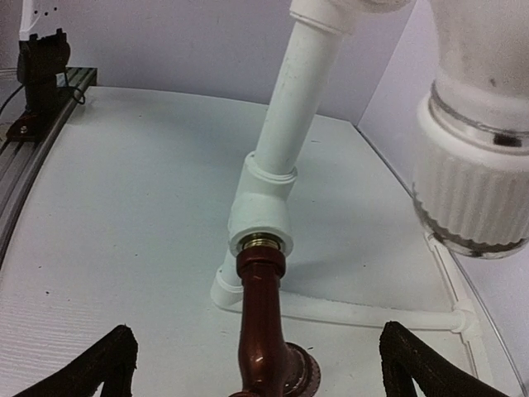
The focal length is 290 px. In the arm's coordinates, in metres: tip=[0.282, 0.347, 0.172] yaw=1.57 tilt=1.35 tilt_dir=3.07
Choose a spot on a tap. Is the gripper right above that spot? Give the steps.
Tap: pixel (263, 318)
Spot straight below the gripper: (245, 361)
Offset right in the image ≈ 0.007 m
Offset up in the image ≈ 0.021 m
Image right, in the arm's axes = (cos(yaw), sin(yaw)) = (cos(1.57), sin(1.57)) = (0.001, 1.000)
Image up, in the arm's axes = (-sin(yaw), cos(yaw)) = (-1.000, 0.001)
Move = offset right × image right + offset up × image up = 0.007 × (0.001, 1.000) + 0.021 × (-1.000, 0.001) = (-0.021, 0.007) m
New position = tip + move = (0.282, 0.347) + (-0.021, 0.007) = (0.261, 0.354) m
Length of the move = √((-0.021)² + 0.007²) = 0.022 m
Lined up (within 0.02 m)? 0.022 ≥ 0.02, so no
